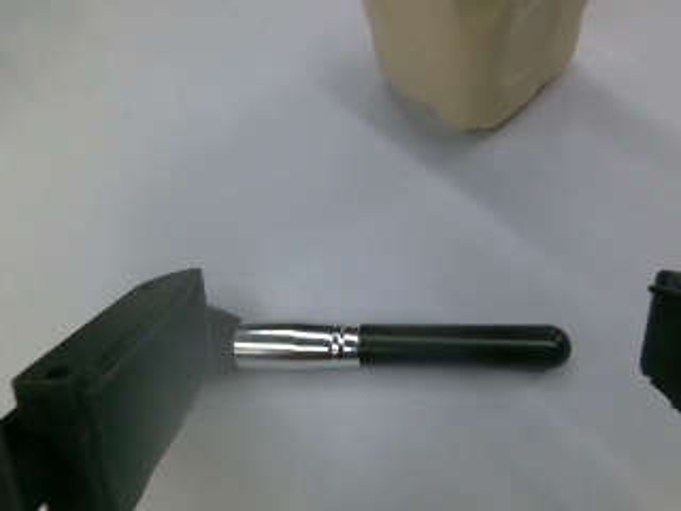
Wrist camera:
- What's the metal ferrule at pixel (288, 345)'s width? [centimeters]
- I'd say 1.7 cm.
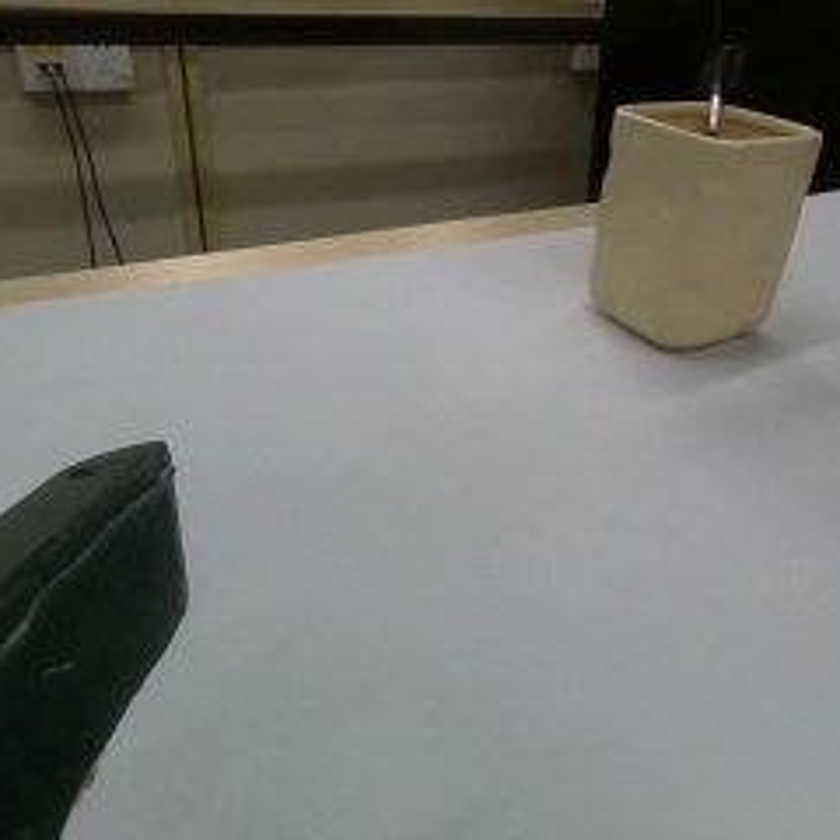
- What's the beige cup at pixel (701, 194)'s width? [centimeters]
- I'd say 9.6 cm.
